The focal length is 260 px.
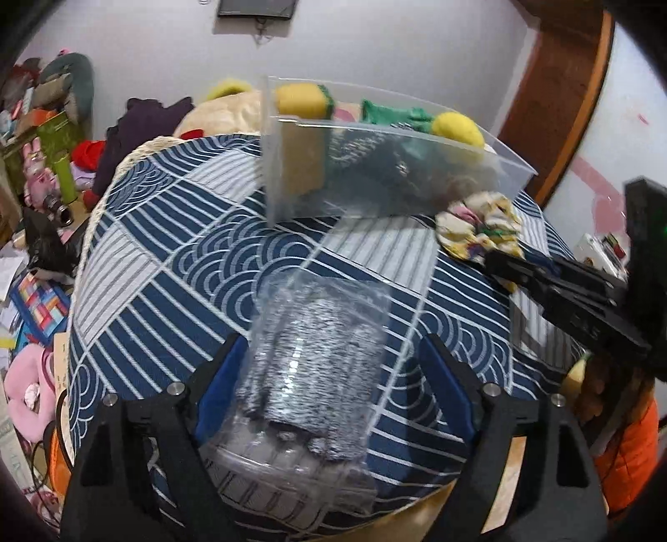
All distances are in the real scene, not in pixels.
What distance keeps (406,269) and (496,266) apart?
0.070m

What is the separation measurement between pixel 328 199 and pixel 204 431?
0.493 feet

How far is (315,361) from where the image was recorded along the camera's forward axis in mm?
94

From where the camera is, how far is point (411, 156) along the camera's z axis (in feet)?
0.498

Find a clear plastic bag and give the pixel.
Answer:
(313, 367)

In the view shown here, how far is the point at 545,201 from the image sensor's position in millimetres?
994

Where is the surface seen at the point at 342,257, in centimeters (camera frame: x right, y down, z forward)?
(0.6, -0.8, 16.4)

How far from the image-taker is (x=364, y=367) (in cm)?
9.9

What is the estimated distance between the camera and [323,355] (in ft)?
0.315

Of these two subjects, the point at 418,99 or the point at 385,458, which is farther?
the point at 418,99

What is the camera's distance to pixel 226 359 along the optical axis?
3.35 inches

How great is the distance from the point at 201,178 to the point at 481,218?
0.790ft

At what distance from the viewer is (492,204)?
0.588ft

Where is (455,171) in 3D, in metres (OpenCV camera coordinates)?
(0.093, -0.075, 0.170)

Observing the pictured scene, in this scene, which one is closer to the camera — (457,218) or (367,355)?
(367,355)

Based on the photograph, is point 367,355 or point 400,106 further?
point 400,106

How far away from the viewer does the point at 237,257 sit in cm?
14.8

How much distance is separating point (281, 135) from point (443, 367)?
0.427 feet
